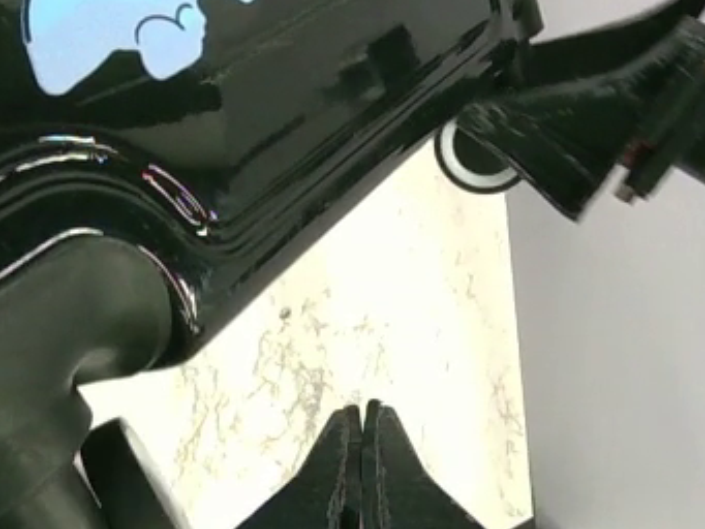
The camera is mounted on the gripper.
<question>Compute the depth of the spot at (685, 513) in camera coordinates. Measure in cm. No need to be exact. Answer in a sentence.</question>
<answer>The depth of the spot at (685, 513) is 81 cm.</answer>
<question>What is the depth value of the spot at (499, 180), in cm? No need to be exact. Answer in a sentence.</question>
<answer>The distance from the camera to the spot at (499, 180) is 42 cm.</answer>
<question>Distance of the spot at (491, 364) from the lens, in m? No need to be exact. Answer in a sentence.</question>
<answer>The spot at (491, 364) appears at a camera distance of 0.80 m.</answer>
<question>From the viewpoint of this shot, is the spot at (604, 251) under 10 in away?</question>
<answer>no</answer>
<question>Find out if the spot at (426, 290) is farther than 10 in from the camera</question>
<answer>yes</answer>
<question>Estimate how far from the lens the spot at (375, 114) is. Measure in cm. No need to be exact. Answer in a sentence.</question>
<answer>Along the camera's viewing axis, the spot at (375, 114) is 27 cm out.</answer>
